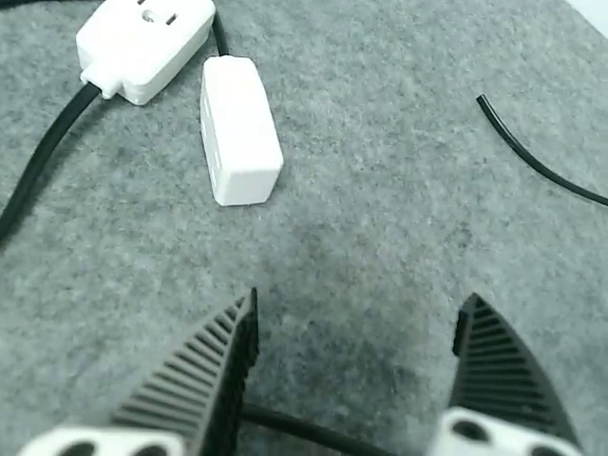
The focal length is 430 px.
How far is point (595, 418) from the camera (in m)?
0.212
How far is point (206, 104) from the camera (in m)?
0.155
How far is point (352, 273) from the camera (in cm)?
18.1
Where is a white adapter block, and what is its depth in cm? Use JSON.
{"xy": [239, 133], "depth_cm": 14.4}
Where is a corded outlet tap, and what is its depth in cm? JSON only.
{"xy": [142, 38], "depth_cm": 15.4}
